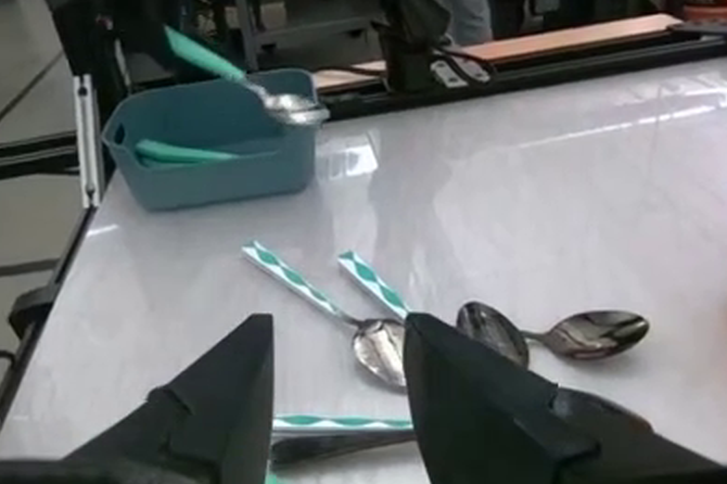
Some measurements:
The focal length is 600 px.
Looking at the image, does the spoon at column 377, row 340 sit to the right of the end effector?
yep
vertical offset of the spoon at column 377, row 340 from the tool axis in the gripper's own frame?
down: 0.144 m
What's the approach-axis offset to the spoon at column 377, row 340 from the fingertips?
~0.241 m
